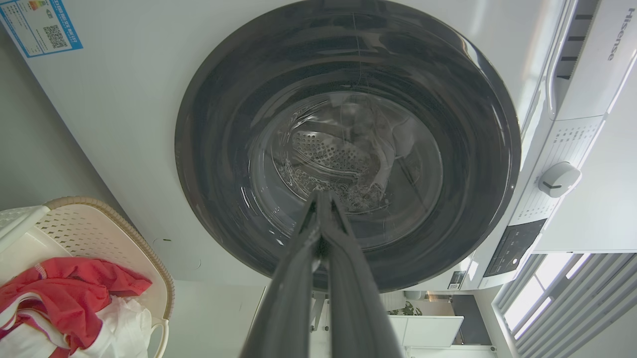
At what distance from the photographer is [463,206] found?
0.363 metres

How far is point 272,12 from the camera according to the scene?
26.0cm

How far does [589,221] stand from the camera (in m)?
0.447

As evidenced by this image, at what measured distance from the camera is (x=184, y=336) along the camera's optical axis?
2.418ft

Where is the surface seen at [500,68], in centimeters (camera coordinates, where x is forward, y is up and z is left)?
(27.8, 14.2, -21.2)

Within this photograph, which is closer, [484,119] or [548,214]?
[484,119]

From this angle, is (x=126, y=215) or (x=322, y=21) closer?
(x=322, y=21)

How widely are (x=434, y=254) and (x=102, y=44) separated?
0.595 metres

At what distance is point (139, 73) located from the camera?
32.9cm

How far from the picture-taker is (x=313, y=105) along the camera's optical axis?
344 millimetres

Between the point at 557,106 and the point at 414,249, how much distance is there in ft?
0.966

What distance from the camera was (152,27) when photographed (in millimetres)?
294

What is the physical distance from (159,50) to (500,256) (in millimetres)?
696

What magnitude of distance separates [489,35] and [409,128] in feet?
0.434

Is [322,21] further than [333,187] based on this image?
No

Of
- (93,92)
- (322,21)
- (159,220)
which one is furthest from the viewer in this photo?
(159,220)

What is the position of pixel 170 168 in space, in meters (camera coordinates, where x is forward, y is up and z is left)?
(0.409, 0.035, 0.254)

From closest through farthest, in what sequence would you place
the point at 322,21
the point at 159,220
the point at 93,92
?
the point at 322,21 → the point at 93,92 → the point at 159,220

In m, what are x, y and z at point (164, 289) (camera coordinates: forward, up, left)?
(0.443, -0.188, 0.289)

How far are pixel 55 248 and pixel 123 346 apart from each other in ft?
0.641

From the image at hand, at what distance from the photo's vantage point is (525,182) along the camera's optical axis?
0.385m

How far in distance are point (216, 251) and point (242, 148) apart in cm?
26.6

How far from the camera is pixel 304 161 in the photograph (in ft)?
1.398
